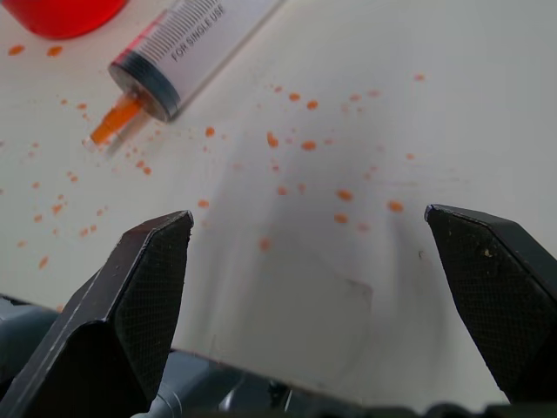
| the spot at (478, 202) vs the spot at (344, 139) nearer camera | the spot at (478, 202) |
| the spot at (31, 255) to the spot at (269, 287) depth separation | 24 millimetres |
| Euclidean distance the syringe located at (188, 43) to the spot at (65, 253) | 120 millimetres |
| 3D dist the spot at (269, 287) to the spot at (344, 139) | 77 millimetres |
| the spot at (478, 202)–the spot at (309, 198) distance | 70 millimetres |
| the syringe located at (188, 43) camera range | 173 millimetres |
